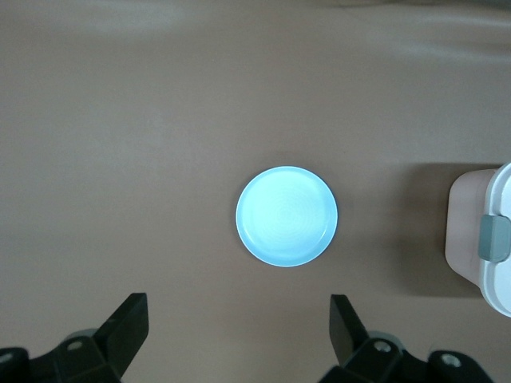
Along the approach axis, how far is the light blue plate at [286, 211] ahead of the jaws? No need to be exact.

About 42 centimetres, forward only.

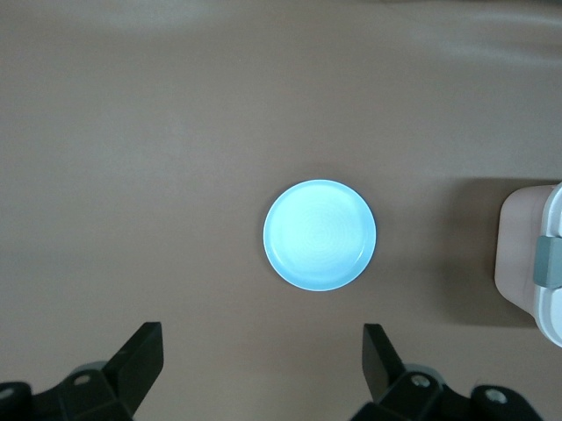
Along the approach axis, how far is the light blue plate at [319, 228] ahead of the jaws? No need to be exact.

About 41 centimetres, forward only.

